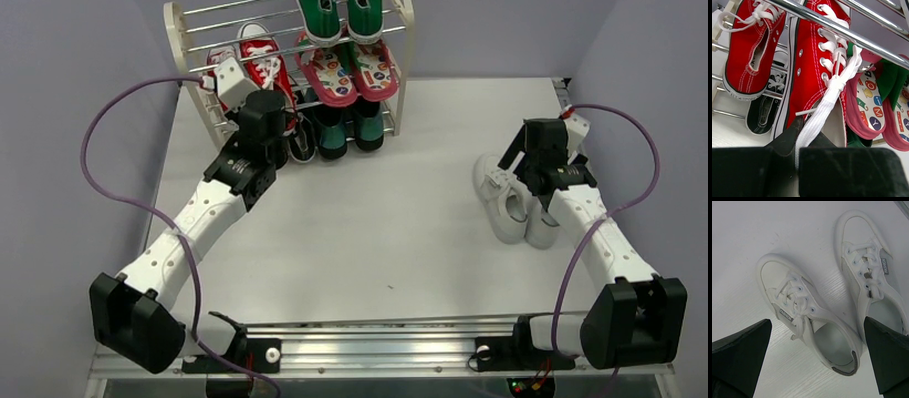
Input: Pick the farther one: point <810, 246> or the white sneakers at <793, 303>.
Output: Looks like point <810, 246>.
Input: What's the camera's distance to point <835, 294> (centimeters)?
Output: About 29.7 centimetres from the camera.
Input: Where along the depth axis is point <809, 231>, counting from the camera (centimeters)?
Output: Somewhere near 30.7 centimetres.
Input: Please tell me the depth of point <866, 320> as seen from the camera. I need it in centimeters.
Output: Looks like 13.9 centimetres.
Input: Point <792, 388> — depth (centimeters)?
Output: Depth: 30.7 centimetres.
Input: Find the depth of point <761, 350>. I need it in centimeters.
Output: The depth is 12.9 centimetres.
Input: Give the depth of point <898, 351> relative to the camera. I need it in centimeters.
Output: Close to 7.8 centimetres.
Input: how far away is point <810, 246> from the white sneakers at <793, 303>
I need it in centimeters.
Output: Estimated: 12.8 centimetres.
